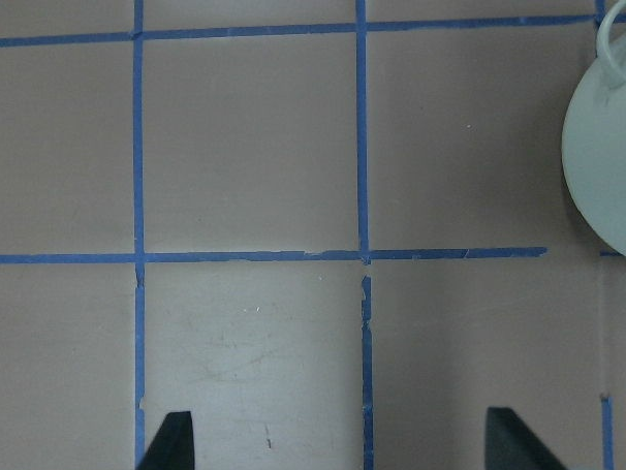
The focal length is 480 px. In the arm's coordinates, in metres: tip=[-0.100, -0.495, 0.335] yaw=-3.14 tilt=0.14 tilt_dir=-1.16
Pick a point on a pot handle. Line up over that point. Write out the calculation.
Pot handle: pixel (608, 57)
Where the gripper would land: (329, 313)
Gap right in the picture ≈ 0.256 m
Gap up in the picture ≈ 0.240 m
Picture right, in the arm's axes = (cos(yaw), sin(yaw)) = (cos(-3.14), sin(-3.14)) = (-1.000, -0.002)
Picture up, in the arm's axes = (-sin(yaw), cos(yaw)) = (0.002, -1.000)
Move = gap right * picture right + gap up * picture up = 0.256 * (-1.000, -0.002) + 0.240 * (0.002, -1.000) = (-0.256, -0.241) m
Target = tip + move = (-0.100, -0.495) + (-0.256, -0.241) = (-0.356, -0.736) m
Length of the move = sqrt((-0.256)^2 + (-0.241)^2) = 0.352 m
Lined up before the move (within 0.02 m)? 0.352 >= 0.02, so no
